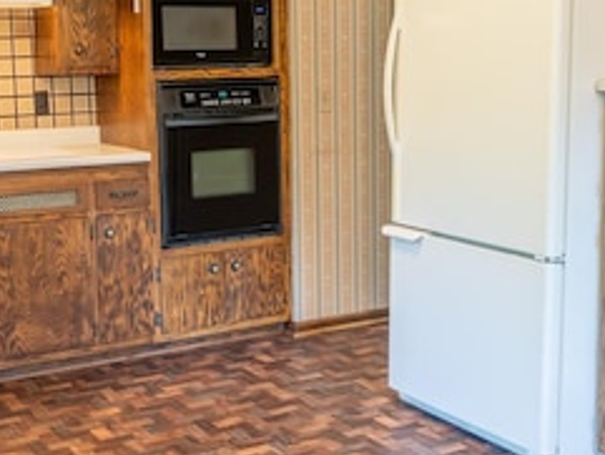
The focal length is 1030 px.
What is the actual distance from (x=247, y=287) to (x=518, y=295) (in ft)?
5.78

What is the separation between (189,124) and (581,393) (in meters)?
2.07

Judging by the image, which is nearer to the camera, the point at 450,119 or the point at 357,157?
the point at 450,119

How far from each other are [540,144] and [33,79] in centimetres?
256

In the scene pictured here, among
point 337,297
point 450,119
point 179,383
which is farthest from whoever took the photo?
point 337,297

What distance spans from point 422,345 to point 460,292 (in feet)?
1.07

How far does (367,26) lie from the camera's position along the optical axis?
16.2 feet

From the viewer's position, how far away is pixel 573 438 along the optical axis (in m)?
3.34

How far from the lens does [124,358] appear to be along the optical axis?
4580 mm

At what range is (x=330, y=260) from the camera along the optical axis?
16.5ft

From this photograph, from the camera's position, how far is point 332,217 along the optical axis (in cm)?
499

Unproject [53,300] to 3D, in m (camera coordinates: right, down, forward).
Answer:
(-1.04, 0.30, 4.32)

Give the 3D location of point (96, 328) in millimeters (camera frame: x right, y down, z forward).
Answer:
(-884, 429, 4442)

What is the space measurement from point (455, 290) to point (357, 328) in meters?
1.48

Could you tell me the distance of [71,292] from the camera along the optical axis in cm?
436

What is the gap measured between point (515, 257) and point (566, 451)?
639 mm

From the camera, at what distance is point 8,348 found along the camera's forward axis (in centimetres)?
424

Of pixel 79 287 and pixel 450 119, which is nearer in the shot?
pixel 450 119

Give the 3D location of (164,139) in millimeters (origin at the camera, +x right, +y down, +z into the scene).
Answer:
(-601, -385, 4470)

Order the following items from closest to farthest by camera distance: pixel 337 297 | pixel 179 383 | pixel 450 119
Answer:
pixel 450 119 < pixel 179 383 < pixel 337 297

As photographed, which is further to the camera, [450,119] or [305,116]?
[305,116]

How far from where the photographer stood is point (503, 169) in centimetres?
334

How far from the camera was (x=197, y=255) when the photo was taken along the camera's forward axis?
4.65 meters
